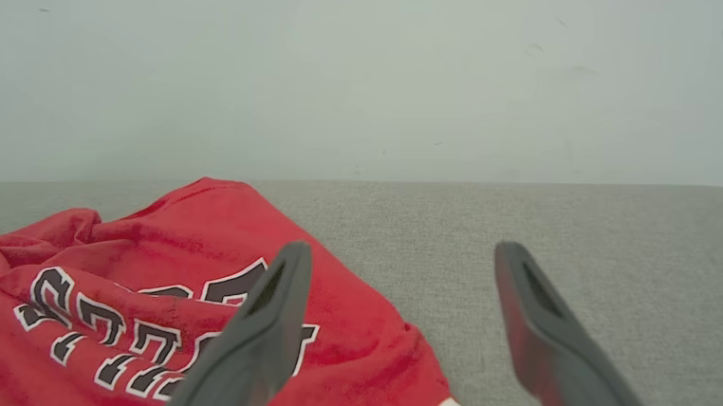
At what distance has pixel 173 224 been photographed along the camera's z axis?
0.348m

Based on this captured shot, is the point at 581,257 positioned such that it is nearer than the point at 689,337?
No

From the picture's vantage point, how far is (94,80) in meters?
0.644

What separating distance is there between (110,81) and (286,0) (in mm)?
269

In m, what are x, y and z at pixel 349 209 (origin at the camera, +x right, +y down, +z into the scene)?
(-0.010, 0.005, 0.393)

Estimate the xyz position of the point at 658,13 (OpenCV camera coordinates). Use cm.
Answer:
(31.8, -20.4, 47.9)

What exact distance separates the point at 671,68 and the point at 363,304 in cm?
47.5

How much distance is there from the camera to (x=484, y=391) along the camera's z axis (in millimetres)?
218

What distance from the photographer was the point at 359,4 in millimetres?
538

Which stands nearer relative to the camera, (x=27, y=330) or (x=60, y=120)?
(x=27, y=330)

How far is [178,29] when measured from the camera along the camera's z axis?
591mm

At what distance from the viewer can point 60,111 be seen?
0.677 meters

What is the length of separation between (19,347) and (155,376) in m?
0.087

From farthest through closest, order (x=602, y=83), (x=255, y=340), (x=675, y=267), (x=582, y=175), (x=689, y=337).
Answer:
(x=582, y=175), (x=602, y=83), (x=675, y=267), (x=689, y=337), (x=255, y=340)

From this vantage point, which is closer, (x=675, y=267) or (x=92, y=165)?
(x=675, y=267)

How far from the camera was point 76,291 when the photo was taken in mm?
256

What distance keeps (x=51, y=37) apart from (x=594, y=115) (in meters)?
0.691

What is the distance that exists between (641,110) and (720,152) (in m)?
0.116

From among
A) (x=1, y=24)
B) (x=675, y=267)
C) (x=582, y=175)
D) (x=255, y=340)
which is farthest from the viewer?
(x=1, y=24)

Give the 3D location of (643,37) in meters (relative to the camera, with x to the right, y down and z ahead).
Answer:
(0.310, -0.183, 0.493)

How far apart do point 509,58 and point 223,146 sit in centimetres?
38.7

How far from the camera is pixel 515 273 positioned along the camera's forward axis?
9.1cm

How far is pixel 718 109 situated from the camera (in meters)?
0.508
